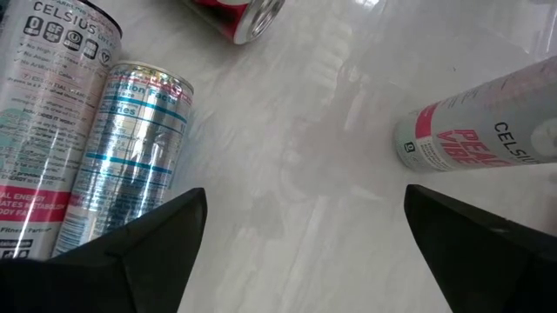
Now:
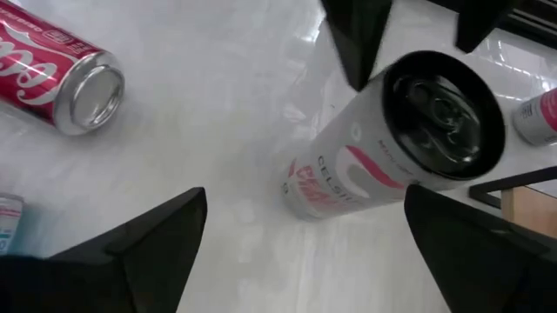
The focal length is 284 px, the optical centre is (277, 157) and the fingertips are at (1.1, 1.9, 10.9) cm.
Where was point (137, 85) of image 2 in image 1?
[291, 4]
